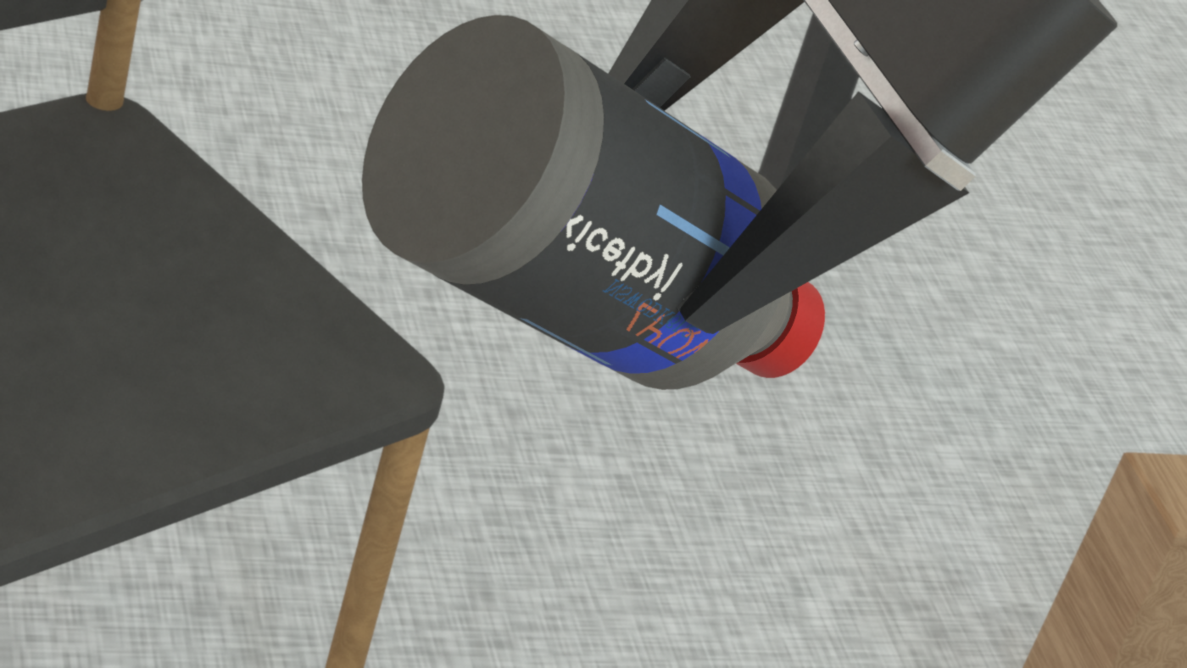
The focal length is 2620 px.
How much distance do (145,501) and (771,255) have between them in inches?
41.12

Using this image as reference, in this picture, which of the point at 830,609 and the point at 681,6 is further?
the point at 830,609

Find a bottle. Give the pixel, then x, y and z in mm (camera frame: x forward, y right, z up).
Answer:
(571,206), at (623, -5, 30)

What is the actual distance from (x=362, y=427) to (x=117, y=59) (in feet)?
1.282

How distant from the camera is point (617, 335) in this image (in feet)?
2.171

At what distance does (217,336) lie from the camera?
5.843ft

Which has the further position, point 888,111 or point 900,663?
point 900,663

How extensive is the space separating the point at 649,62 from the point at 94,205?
123.5 centimetres

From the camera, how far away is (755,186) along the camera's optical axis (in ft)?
2.233

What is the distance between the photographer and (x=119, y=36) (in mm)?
1936

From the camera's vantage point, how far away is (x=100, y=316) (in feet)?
5.795

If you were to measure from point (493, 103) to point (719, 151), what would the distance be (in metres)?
0.072

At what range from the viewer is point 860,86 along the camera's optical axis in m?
3.308

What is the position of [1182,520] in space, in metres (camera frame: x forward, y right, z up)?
(2.170, 0.489, -0.154)

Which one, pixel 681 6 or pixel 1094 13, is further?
pixel 681 6

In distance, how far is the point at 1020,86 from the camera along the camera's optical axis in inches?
24.29

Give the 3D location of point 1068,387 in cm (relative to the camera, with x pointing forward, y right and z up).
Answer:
(286.4, 52.0, -5.9)

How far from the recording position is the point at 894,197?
636mm
